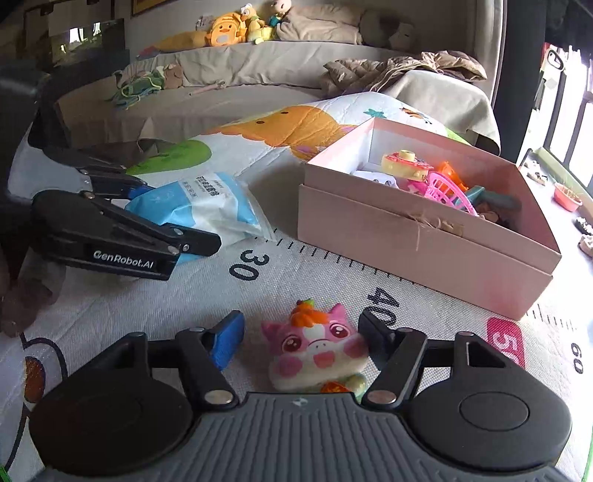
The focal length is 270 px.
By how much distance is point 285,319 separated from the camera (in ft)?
0.563

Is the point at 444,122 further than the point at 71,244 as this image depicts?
Yes

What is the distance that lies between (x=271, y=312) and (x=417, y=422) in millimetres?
136

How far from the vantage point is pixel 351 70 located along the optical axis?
3.020 feet

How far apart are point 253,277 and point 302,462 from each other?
16.5 centimetres

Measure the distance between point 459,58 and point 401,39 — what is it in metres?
0.546

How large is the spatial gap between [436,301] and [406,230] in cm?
5.9

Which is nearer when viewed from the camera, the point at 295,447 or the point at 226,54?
the point at 295,447

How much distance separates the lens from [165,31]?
1.493 m

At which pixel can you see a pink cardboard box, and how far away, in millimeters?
(418, 230), 169 millimeters

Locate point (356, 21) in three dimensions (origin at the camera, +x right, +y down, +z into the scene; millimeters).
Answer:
(300, -1191, 1054)

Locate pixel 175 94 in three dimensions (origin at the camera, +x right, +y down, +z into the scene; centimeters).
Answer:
(-70.3, -88.5, 128.6)

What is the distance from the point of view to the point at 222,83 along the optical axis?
1.390m

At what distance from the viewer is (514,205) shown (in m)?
0.216

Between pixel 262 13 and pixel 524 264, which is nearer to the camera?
pixel 524 264

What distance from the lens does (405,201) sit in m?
0.164

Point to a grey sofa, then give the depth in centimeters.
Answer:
(241,66), 133.7 centimeters

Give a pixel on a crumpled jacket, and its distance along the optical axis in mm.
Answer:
(400, 70), 655 mm

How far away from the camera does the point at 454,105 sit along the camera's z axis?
0.600 m

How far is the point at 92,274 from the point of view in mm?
188

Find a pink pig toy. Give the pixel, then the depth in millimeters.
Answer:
[315, 352], 112 millimeters
